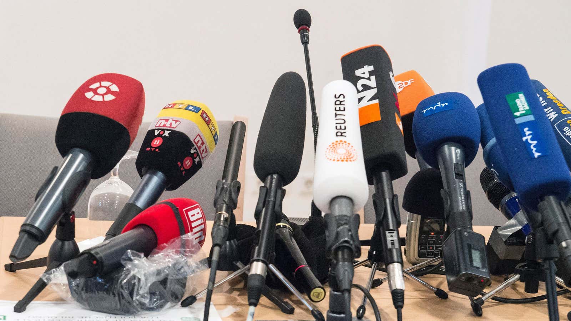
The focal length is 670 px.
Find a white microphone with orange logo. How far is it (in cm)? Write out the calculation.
Location: (341, 184)
Endpoints: (339, 80), (342, 313)
Apparent span = √((342 - 339)² + (313 - 80)²) = 233 px
Actual span ≈ 26.9 cm
Distance = focal length × actual span / apparent span = 670 × 26.9 / 233 = 77.4 cm
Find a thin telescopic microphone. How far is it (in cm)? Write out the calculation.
Location: (304, 36)
Endpoints: (302, 9), (319, 216)
Apparent span = √((319 - 302)² + (216 - 9)²) = 208 px
Actual span ≈ 36.6 cm
Distance = focal length × actual span / apparent span = 670 × 36.6 / 208 = 117.9 cm
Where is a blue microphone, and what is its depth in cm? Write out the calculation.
Location: (451, 157)
Endpoints: (441, 94), (470, 295)
Apparent span = √((470 - 441)² + (295 - 94)²) = 203 px
Actual span ≈ 27.8 cm
Distance = focal length × actual span / apparent span = 670 × 27.8 / 203 = 91.8 cm
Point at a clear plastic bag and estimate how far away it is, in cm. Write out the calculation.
Location: (136, 280)
Endpoints: (60, 296), (206, 264)
Apparent span = √((206 - 60)² + (296 - 264)²) = 149 px
Actual span ≈ 18.7 cm
Distance = focal length × actual span / apparent span = 670 × 18.7 / 149 = 84.1 cm
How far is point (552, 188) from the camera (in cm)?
77.3
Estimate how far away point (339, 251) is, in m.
0.733
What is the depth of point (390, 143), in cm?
87.4
